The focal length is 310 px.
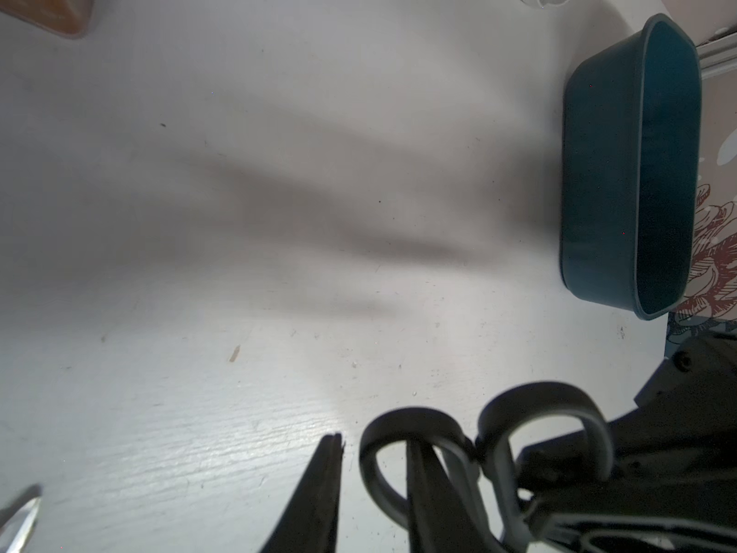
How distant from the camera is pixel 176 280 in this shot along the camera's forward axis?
0.141 metres

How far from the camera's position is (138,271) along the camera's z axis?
13.4 cm

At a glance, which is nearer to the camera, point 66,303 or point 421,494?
point 421,494

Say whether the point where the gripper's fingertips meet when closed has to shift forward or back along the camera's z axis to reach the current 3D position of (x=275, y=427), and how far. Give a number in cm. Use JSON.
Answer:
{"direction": "forward", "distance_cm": 7.5}

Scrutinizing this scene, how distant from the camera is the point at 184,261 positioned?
142 millimetres

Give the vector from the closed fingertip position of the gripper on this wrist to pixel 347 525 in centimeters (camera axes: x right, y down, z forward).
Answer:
(-1.6, 9.9, 10.4)

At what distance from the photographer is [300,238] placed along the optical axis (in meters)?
0.170

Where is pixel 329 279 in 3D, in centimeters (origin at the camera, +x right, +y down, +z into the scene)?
(-2.2, 0.2, 18.1)

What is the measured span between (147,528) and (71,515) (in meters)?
0.029

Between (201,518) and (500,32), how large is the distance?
1.175 feet

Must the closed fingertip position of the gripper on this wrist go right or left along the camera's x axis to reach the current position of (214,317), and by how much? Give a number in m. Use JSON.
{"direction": "left", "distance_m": 0.076}

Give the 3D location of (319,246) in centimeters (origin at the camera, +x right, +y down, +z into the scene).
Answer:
(-2.7, -1.6, 17.6)

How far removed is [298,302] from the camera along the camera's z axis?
0.172 m

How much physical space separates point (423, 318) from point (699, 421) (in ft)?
0.461

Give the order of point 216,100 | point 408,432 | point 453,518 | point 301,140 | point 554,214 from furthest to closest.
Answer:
point 554,214
point 301,140
point 216,100
point 408,432
point 453,518

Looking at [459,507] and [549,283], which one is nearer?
[459,507]

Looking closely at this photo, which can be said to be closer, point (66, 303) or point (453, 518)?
point (453, 518)

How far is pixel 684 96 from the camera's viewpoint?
302 mm

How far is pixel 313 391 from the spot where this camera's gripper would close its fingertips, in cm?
9.3

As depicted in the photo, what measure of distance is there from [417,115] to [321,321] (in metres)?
0.141

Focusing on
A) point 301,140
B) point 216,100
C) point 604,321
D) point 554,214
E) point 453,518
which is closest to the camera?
point 453,518

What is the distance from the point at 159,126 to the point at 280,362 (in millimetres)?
117

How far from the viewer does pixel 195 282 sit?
145 millimetres

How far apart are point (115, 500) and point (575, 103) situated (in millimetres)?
413

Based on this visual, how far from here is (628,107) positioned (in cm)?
23.9

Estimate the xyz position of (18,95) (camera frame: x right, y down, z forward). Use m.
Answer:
(-0.124, -0.060, 0.112)

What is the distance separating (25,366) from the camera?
119 millimetres
